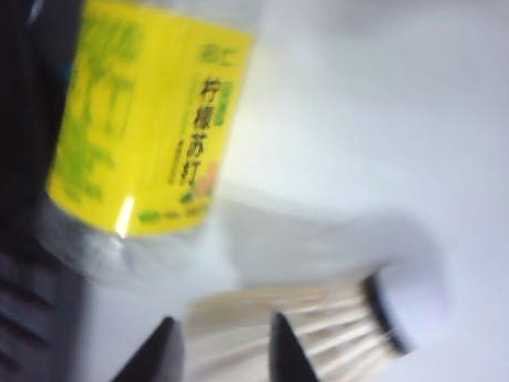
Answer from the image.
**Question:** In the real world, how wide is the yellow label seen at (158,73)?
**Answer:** approx. 6.3 centimeters

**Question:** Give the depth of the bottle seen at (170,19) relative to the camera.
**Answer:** approx. 17.0 centimeters

